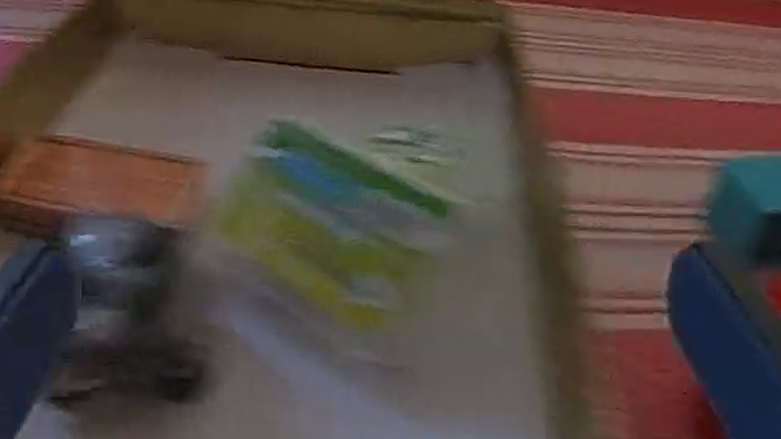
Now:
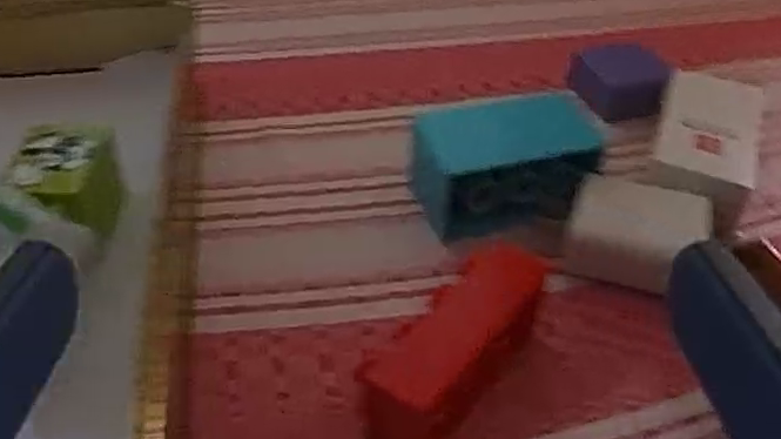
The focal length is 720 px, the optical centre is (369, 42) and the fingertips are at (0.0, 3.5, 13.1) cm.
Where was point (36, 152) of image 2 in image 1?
[389, 142]
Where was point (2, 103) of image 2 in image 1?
[299, 91]
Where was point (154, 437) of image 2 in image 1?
[598, 417]
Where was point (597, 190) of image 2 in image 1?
out of view
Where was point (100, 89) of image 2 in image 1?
[402, 93]
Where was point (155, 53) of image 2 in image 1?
[457, 67]
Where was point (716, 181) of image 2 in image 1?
out of view
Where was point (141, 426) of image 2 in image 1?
[577, 407]
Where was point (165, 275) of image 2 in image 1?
[568, 275]
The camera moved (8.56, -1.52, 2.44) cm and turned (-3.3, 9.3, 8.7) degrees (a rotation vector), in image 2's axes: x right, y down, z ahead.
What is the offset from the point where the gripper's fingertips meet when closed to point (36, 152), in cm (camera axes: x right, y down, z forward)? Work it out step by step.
In image 1: (389, 142)
Lens distortion: too large to triangulate
Depth ~ 22.4 cm
Right of the camera ~ -11.3 cm
Down from the camera ~ 3.7 cm
Offset = (right, down, depth) - fingertips = (-11.3, 3.7, 22.4) - (0.0, 3.5, 13.1) = (-11.3, 0.2, 9.3) cm
Would closing now pinch that exact spot? no
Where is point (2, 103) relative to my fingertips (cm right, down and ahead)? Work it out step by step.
In image 1: (299, 91)
Lens distortion: too large to triangulate
Depth ~ 30.2 cm
Right of the camera ~ -17.0 cm
Down from the camera ~ 2.9 cm
Offset = (right, down, depth) - fingertips = (-17.0, 2.9, 30.2) - (0.0, 3.5, 13.1) = (-17.0, -0.6, 17.1) cm
Would closing now pinch that exact spot? no
